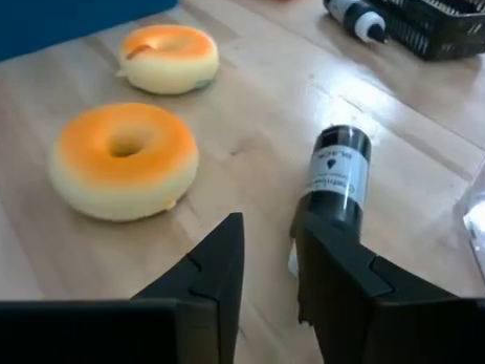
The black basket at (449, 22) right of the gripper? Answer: Yes.
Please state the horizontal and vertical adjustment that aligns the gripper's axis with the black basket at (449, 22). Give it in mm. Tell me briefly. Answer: Go 177 millimetres to the right and 77 millimetres up.
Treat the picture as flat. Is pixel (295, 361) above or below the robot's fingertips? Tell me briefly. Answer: In the picture, pixel (295, 361) is below the robot's fingertips.
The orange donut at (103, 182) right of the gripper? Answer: No.
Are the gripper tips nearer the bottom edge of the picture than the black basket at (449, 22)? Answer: Yes.
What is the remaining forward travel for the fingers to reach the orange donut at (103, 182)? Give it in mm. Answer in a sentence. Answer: In the gripper's forward direction, the gap from the tips to the orange donut at (103, 182) measures 65 millimetres.
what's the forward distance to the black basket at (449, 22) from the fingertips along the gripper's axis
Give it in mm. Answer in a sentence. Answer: In the gripper's forward direction, the gap from the tips to the black basket at (449, 22) measures 245 millimetres.
